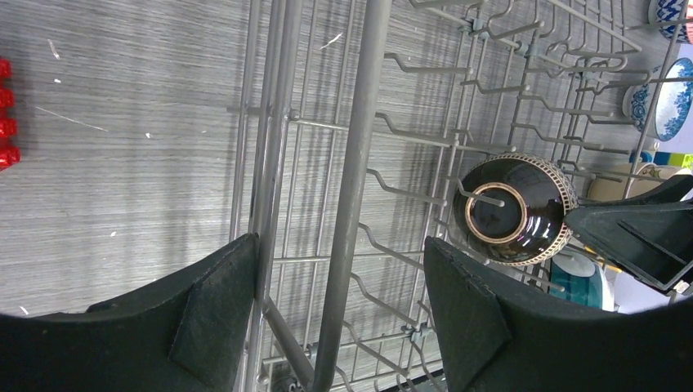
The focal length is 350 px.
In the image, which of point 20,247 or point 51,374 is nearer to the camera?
point 51,374

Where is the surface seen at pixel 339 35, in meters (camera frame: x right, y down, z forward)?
(-0.006, -0.135, 0.292)

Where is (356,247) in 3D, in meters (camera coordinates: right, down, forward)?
(0.010, 0.049, 0.353)

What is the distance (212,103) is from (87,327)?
23.2cm

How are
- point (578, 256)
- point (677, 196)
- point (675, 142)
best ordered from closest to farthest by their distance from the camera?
point (677, 196)
point (578, 256)
point (675, 142)

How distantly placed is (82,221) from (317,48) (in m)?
0.21

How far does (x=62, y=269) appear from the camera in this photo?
0.23m

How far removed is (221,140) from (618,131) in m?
0.62

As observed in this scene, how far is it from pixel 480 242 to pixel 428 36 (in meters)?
0.20

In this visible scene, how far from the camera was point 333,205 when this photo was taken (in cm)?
32.8

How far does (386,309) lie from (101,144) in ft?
1.01

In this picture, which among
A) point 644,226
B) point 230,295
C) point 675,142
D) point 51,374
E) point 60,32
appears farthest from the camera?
point 675,142

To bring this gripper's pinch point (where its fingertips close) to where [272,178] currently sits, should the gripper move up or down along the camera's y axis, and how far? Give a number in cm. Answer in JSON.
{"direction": "up", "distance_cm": 2.5}

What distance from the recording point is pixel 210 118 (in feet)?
0.85

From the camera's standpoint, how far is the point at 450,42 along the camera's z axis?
352 mm

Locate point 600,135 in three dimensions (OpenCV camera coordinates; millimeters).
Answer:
(393, -97, 541)

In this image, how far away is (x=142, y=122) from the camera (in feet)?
0.78

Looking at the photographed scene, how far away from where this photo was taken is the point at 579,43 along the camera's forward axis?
1.511 feet

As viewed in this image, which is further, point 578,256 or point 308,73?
point 578,256

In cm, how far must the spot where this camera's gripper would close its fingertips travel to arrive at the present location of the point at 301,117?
16.4

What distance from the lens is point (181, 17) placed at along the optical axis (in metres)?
0.23

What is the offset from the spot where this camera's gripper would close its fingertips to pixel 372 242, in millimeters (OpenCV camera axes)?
(29, 27, 209)

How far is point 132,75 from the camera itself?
0.23 meters

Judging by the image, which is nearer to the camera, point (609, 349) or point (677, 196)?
point (609, 349)

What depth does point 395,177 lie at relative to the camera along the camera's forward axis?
1.172 ft

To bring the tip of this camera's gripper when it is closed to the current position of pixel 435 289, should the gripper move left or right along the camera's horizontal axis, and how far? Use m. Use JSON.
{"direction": "right", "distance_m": 0.035}

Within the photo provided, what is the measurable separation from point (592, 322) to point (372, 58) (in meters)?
0.08
